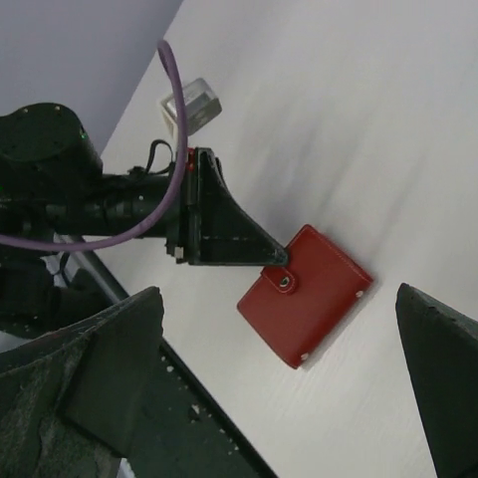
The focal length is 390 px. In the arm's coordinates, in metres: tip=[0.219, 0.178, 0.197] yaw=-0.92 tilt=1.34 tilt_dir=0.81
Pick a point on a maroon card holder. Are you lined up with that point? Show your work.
Maroon card holder: at (296, 303)
Spot straight below the gripper: (428, 352)
Error right in the image ~ -0.102 m
Error up in the image ~ 0.049 m
Image right, in the arm's axes = (cos(yaw), sin(yaw)) = (cos(-0.92), sin(-0.92)) = (0.606, -0.796)
Image up, in the arm's axes = (-sin(yaw), cos(yaw)) = (0.796, 0.606)
Move = error right * image right + error up * image up = -0.102 * (0.606, -0.796) + 0.049 * (0.796, 0.606) = (-0.023, 0.111) m
New position = tip + move = (0.219, 0.178) + (-0.023, 0.111) = (0.196, 0.289) m
Length of the move = sqrt((-0.023)**2 + 0.111**2) = 0.113 m
Lined up (within 0.02 m)? 0.113 >= 0.02, so no
